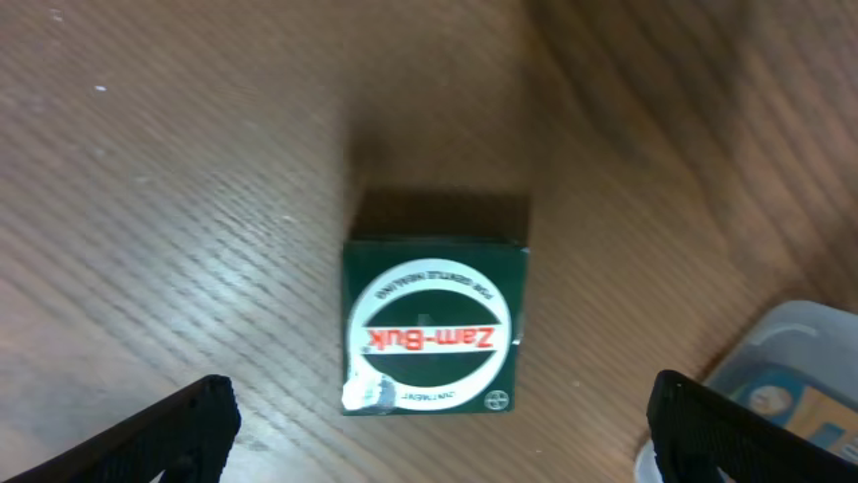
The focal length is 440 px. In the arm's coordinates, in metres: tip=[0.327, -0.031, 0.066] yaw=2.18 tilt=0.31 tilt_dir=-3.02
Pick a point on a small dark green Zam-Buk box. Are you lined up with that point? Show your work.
Small dark green Zam-Buk box: pixel (433, 289)
Spot straight below the gripper: (406, 317)
Offset right in the picture ~ 0.009 m
Offset up in the picture ~ 0.010 m
Picture right, in the arm's axes = (cos(yaw), sin(yaw)) = (cos(2.18), sin(2.18)) = (-0.572, 0.820)
Picture up, in the arm's axes = (-sin(yaw), cos(yaw)) = (-0.820, -0.572)
Move = offset right * picture right + offset up * picture up = 0.009 * (-0.572, 0.820) + 0.010 * (-0.820, -0.572) = (-0.013, 0.002) m
Target = tip + move = (0.327, -0.031) + (-0.013, 0.002) = (0.314, -0.029) m
Length of the move = sqrt((-0.013)**2 + 0.002**2) = 0.013 m
Lined up (within 0.02 m)? 0.013 < 0.02, so yes
